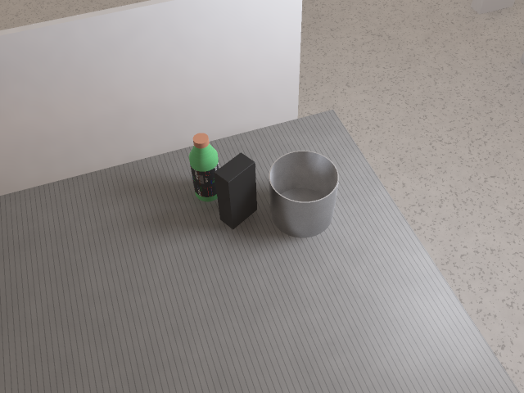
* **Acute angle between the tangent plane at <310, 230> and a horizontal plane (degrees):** 87
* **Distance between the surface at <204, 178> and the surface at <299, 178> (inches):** 7.8
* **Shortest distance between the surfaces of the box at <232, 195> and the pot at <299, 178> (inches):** 1.0
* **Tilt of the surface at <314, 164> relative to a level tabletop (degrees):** 90
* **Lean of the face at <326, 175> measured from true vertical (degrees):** 1
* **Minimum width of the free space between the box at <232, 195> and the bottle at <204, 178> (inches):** 1.8
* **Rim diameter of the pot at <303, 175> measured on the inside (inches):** 5.1
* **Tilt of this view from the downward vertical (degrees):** 40
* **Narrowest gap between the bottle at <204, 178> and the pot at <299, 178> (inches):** 4.4
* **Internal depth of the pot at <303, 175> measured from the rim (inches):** 4.3
